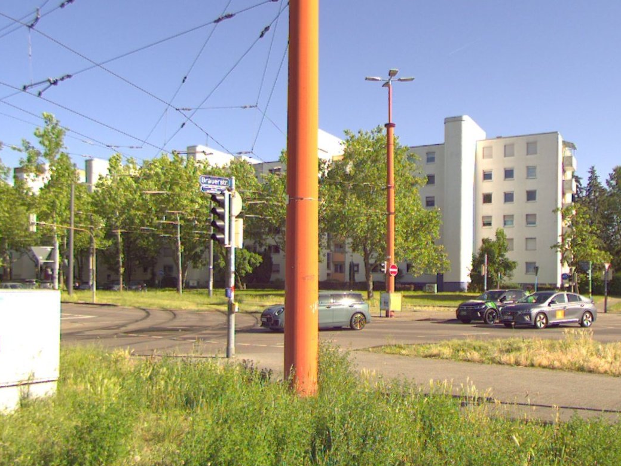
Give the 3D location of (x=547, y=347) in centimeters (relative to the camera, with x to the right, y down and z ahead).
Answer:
(489, 225, 1179)

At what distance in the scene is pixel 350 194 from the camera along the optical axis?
52.0m

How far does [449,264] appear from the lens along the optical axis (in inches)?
2761

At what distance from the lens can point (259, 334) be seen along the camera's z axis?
1839 centimetres

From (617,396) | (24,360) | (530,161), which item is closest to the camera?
(24,360)

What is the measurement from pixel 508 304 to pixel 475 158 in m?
53.4

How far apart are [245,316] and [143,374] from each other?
2013 cm

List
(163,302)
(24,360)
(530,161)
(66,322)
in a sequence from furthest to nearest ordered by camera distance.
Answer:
(530,161), (163,302), (66,322), (24,360)

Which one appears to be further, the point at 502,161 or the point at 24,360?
the point at 502,161

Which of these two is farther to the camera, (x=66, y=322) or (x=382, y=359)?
(x=66, y=322)

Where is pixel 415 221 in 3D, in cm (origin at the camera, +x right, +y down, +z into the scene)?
(1006, -106, 5606)

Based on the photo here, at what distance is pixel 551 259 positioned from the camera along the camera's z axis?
68317 millimetres

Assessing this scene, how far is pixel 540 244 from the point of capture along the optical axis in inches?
2720

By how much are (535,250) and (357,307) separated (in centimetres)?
5345

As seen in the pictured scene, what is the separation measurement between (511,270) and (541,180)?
10.9m

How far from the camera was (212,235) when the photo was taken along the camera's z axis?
42.0 ft

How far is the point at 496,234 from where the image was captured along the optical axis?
2378 inches

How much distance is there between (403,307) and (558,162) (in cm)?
4646

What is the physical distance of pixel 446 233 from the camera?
70.7m

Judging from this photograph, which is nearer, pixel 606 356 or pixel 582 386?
pixel 582 386

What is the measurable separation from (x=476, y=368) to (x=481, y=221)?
6553 centimetres

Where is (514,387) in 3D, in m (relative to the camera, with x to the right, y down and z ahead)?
(3.00, 2.17, 8.38)

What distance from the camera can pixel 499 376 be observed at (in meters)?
9.43
